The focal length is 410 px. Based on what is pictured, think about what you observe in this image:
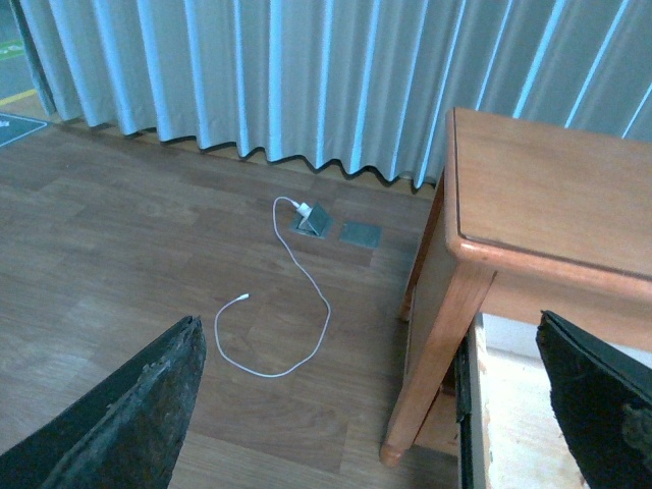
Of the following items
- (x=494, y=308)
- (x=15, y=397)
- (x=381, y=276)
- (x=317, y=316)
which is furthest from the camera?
(x=381, y=276)

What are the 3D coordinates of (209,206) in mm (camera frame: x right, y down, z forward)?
(-377, -144, 1318)

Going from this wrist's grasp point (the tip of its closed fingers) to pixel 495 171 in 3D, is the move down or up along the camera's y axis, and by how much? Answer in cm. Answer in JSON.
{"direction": "up", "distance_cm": 12.0}

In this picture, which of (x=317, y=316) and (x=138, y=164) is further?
(x=138, y=164)

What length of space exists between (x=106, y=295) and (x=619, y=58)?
4.969 ft

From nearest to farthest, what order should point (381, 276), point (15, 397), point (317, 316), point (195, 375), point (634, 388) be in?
point (634, 388) → point (195, 375) → point (15, 397) → point (317, 316) → point (381, 276)

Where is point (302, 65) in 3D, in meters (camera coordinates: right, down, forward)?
(-0.079, -0.617, 1.351)

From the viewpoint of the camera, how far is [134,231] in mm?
1175

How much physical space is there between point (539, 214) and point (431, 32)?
0.988 metres

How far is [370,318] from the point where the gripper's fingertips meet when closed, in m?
0.912

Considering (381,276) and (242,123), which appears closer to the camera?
(381,276)

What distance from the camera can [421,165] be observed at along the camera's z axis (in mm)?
1463

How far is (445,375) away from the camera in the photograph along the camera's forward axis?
0.523 meters

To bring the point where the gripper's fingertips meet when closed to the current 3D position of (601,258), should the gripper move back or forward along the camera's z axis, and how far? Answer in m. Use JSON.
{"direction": "forward", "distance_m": 0.278}

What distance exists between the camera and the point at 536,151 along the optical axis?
583 millimetres

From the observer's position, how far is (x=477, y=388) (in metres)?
0.412

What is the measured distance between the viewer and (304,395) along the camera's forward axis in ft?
2.664

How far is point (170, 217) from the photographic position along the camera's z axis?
1250mm

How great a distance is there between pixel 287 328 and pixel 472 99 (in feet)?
3.029

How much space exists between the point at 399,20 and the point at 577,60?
20.44 inches

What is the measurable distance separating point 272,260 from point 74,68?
1.081 metres

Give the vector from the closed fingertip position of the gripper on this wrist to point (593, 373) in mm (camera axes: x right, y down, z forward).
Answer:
(44, 3, -22)

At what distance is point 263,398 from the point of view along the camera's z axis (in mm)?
797

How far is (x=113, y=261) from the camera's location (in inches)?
41.96

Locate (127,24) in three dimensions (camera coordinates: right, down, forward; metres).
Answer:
(-0.673, -0.767, 1.369)

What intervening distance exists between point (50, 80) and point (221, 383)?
1.442m

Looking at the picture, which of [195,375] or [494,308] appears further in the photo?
[494,308]
